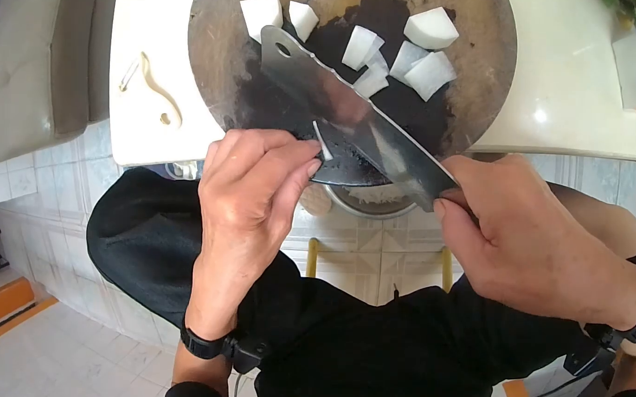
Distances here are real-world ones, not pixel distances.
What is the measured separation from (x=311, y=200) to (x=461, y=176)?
63.5cm

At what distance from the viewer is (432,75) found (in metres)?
0.20

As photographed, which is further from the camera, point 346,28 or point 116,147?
point 116,147

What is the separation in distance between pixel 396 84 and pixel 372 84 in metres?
0.02

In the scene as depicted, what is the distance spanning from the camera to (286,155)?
188 millimetres

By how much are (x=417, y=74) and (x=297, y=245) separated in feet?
2.10

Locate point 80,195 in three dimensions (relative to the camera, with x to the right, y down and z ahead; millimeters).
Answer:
(-1026, -5, 922)

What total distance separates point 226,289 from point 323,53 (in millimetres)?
205

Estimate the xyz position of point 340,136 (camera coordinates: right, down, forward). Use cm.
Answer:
(1.9, -5.0, 22.7)

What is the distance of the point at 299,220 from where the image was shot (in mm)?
782

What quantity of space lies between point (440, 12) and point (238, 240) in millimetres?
217

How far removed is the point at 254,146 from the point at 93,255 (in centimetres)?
24.4

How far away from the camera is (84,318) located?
46.43 inches

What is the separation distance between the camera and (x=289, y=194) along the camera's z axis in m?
0.21

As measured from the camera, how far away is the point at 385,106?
0.22 m

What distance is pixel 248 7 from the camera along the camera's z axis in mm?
185

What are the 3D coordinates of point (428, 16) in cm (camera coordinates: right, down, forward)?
(8.2, -12.8, 16.2)

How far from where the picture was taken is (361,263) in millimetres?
787

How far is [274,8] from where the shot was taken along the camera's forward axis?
18.6 centimetres
